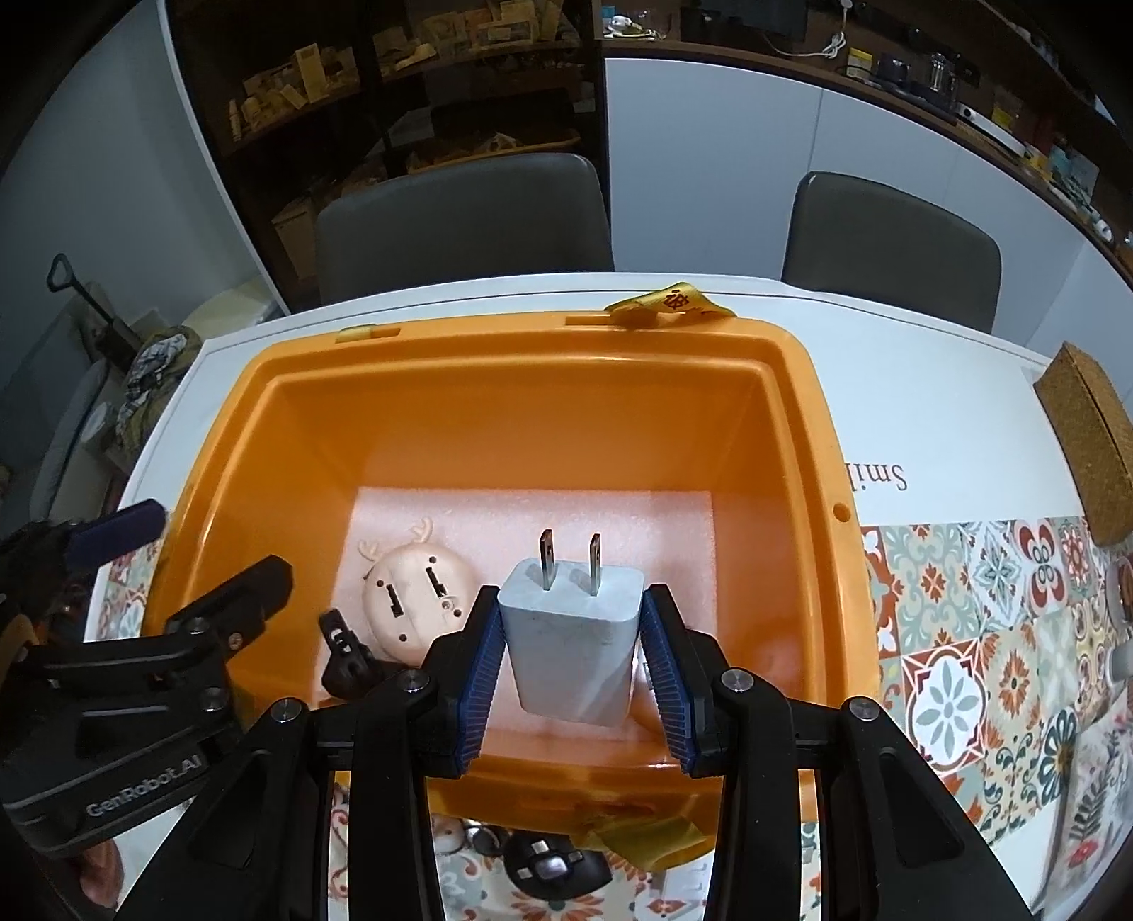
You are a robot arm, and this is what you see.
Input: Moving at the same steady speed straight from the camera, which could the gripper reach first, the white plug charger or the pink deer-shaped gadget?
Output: the white plug charger
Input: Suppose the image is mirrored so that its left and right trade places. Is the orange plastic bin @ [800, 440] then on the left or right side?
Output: left
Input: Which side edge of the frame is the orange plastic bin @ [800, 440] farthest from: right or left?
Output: left
